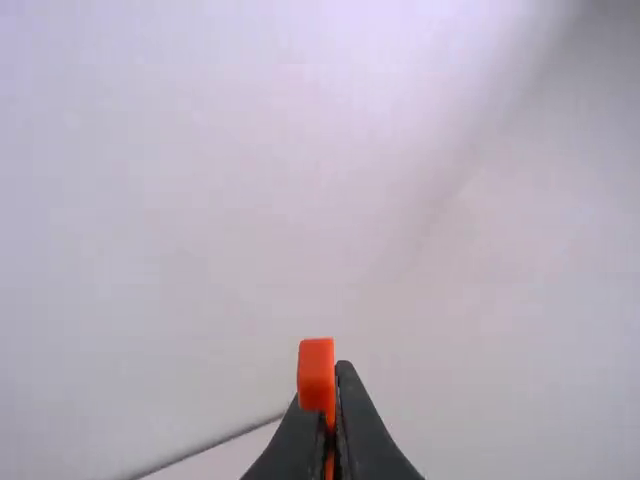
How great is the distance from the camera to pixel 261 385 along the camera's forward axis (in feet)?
2.434

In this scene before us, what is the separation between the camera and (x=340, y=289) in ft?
2.493

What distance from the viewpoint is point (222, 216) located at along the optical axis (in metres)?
0.454

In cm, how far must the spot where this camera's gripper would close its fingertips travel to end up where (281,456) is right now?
3.9

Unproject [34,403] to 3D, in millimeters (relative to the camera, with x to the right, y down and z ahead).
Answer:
(-309, 168, 406)

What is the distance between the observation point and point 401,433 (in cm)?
94.2

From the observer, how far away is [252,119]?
40.5 centimetres

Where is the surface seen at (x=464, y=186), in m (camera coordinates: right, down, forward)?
(0.325, -0.137, 0.932)

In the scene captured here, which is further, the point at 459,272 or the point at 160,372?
the point at 459,272

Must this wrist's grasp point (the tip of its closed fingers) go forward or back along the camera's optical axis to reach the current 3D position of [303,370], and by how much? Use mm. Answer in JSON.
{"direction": "back", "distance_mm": 22}

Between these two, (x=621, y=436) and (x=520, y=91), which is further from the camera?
(x=520, y=91)

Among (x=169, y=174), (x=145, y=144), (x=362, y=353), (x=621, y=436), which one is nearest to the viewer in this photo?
(x=145, y=144)

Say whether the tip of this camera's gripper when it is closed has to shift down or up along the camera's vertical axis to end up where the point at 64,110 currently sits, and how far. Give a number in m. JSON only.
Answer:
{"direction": "up", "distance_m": 0.134}

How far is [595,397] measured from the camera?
76.2 cm

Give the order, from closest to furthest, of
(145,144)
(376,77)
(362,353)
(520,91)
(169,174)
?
(145,144) → (169,174) → (376,77) → (520,91) → (362,353)

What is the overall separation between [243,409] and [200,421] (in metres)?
0.099

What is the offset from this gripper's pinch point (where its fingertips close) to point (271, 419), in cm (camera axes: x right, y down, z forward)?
(-13.2, 36.9, 79.8)

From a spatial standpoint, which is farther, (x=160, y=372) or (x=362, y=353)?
(x=362, y=353)

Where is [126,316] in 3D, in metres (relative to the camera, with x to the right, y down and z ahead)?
(-0.226, 0.081, 0.434)

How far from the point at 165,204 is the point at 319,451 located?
370 millimetres

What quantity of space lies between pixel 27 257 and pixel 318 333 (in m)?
0.551

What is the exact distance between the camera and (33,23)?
24.9cm

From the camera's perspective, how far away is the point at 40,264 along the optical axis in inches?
13.05

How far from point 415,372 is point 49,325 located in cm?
78.3

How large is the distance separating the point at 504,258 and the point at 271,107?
0.673m

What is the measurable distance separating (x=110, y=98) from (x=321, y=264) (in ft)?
1.391

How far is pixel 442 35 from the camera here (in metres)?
0.558
